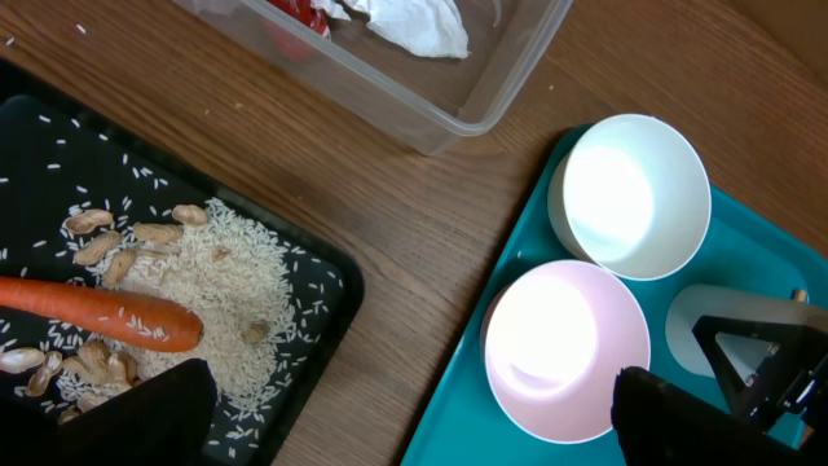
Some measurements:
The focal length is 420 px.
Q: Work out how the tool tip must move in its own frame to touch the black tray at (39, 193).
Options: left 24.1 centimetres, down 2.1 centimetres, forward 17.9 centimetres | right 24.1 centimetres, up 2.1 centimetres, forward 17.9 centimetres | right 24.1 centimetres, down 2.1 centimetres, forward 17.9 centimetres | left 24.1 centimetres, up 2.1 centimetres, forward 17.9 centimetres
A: left 24.1 centimetres, down 2.1 centimetres, forward 17.9 centimetres
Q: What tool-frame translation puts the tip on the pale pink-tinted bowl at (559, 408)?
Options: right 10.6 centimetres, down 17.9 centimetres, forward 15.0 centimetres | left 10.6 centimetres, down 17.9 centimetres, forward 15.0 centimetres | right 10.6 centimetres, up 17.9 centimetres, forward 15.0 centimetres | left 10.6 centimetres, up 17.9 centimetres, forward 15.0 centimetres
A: right 10.6 centimetres, down 17.9 centimetres, forward 15.0 centimetres
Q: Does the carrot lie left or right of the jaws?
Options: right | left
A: left
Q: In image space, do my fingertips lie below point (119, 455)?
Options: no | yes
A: no
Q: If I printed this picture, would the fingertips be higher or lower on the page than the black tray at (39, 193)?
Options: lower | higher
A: lower
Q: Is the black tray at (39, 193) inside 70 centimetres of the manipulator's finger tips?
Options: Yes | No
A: Yes
